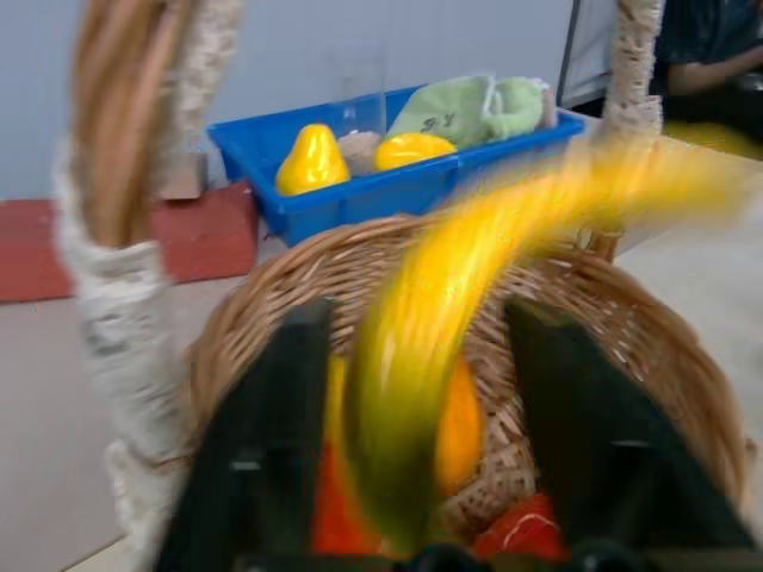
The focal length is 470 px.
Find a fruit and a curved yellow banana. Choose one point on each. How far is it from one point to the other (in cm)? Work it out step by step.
Fruit: at (314, 166), depth ≈ 42.8 cm
Curved yellow banana: at (414, 327), depth ≈ 9.5 cm
Difference in the image plane ≈ 13.5 cm
Depth difference = 42.8 − 9.5 = 33.3 cm
Total distance = √(difference in the image plane² + depth difference²) = √(13.5² + 33.3²) = 35.9 cm
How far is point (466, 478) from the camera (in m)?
0.211
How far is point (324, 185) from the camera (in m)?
0.427
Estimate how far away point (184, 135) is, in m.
0.084
